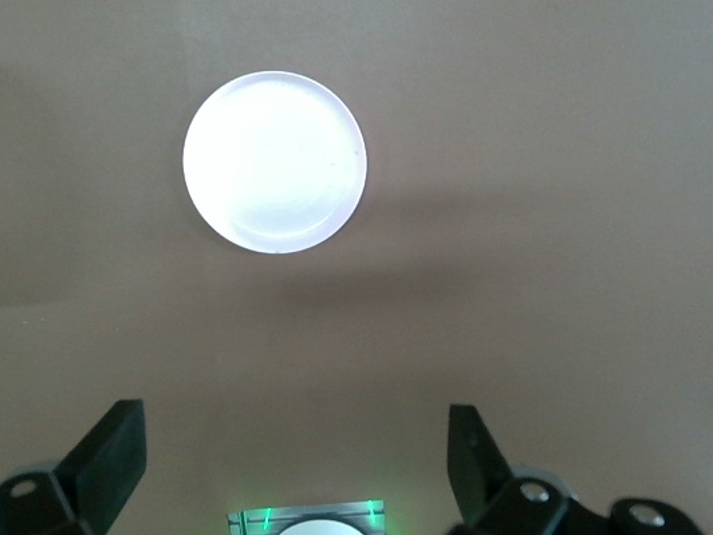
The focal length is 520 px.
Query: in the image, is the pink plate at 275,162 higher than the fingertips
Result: yes
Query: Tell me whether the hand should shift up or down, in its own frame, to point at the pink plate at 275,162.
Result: up
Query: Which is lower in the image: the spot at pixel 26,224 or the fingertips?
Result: the fingertips
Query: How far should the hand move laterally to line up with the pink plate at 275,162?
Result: left by 4.8 cm
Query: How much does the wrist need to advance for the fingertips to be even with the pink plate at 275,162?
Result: 38.8 cm
